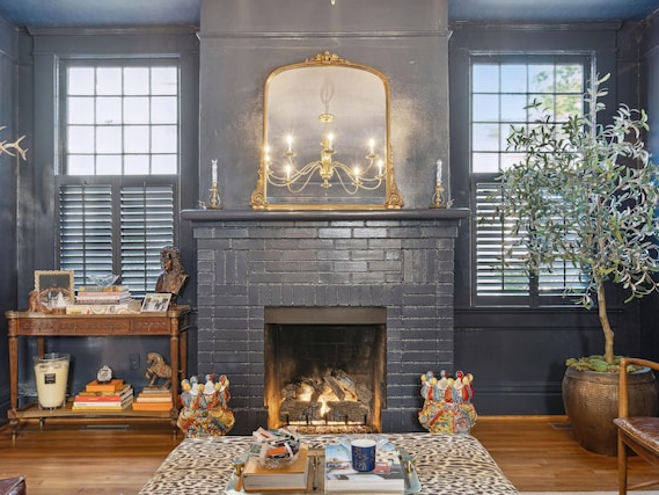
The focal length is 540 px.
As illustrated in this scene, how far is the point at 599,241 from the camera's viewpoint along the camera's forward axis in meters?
3.39

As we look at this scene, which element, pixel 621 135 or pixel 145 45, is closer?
pixel 621 135

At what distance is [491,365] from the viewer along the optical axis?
4188mm

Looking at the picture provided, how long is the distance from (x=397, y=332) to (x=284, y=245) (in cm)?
95

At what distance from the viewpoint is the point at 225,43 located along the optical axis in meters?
3.71

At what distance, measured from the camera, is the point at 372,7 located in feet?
12.2

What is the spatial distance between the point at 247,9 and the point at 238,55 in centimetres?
32

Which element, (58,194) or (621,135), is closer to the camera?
(621,135)

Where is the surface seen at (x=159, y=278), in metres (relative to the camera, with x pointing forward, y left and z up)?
(4.11, 1.29, -0.24)

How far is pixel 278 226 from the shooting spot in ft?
11.8

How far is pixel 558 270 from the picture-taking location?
4.17 metres

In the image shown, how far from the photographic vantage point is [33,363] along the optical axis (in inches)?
166

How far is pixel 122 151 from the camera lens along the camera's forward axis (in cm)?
431

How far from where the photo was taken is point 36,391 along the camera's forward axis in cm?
419

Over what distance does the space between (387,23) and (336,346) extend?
89.5 inches

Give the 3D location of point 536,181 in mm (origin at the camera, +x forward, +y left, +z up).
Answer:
(3508, -1343, 428)

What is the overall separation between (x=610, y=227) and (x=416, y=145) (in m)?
1.31

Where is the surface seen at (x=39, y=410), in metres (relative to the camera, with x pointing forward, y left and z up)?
(3.82, 2.05, -1.16)

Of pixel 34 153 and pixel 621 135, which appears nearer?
pixel 621 135

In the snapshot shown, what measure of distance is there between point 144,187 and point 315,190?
1489 mm

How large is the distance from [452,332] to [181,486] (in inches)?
86.7
